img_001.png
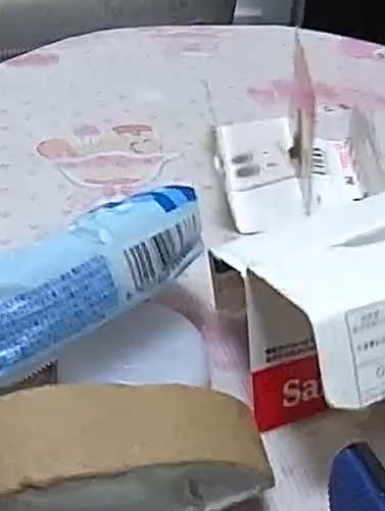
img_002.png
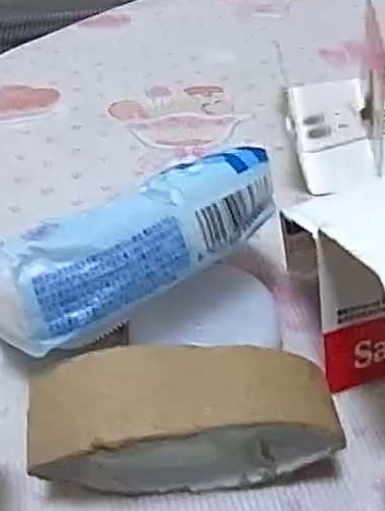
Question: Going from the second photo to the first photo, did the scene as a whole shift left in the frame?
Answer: yes

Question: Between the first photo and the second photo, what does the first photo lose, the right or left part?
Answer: left

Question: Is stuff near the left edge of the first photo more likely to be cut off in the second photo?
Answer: no

